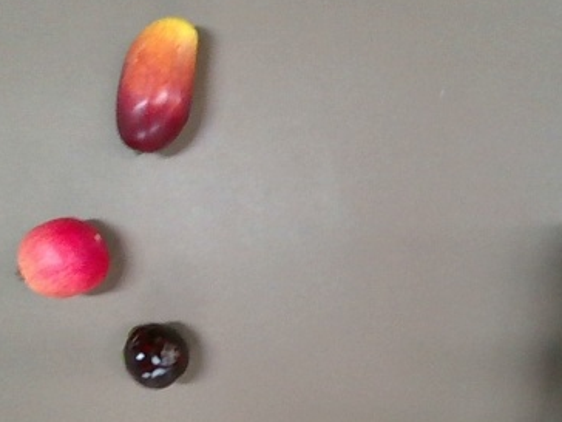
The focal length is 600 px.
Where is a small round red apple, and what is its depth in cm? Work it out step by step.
Position in the image: (65, 260)
Edges: (19, 268), (106, 247)
Size in the image = √((106 − 19)² + (268 − 247)²) = 89 px
True size ≈ 7.9 cm
Depth = focal length × true size ÷ size in the image = 600 × 7.9 ÷ 89 = 53.3 cm
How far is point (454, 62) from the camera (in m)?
0.52
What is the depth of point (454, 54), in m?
0.52
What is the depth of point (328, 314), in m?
0.56
